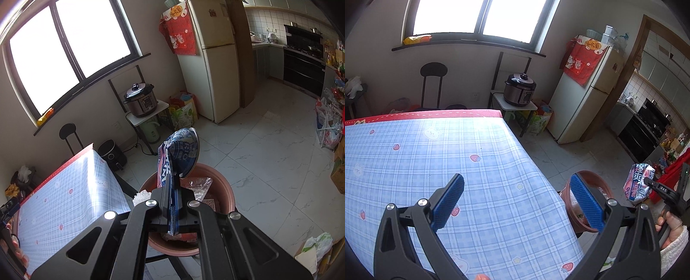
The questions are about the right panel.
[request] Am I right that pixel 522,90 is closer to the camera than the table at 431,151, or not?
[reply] No
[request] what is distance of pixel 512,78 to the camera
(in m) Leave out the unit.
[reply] 1.10
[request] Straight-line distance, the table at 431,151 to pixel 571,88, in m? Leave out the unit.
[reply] 1.50
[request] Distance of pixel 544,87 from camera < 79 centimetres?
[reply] No
